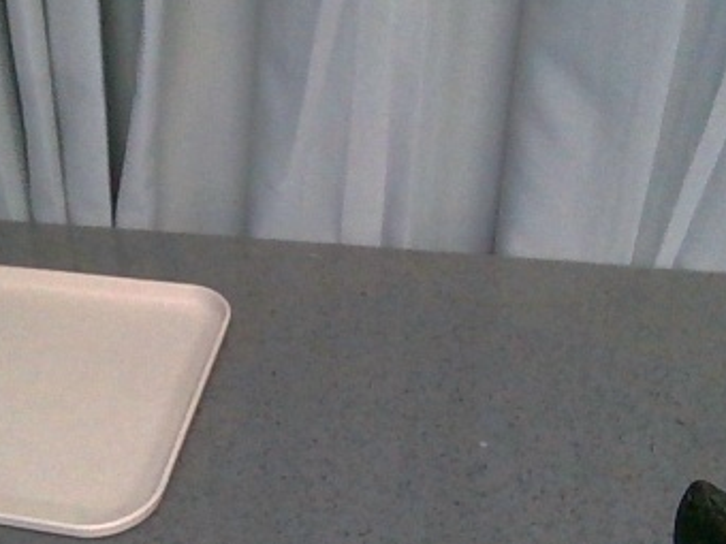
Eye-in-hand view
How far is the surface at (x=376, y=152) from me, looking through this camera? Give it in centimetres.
61.3 centimetres
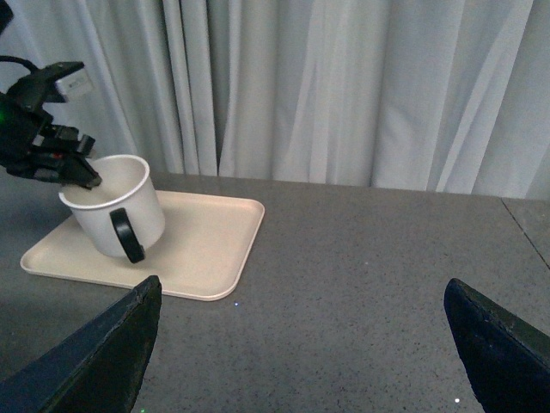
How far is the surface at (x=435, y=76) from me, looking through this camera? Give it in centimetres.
48.7 centimetres
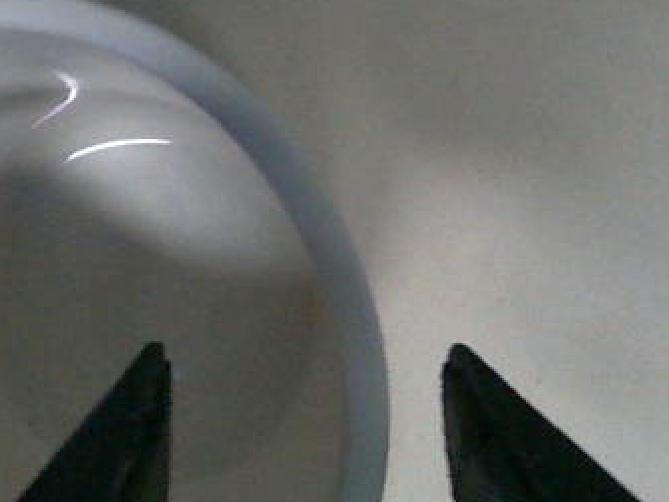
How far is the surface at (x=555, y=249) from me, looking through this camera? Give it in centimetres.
16.6 centimetres
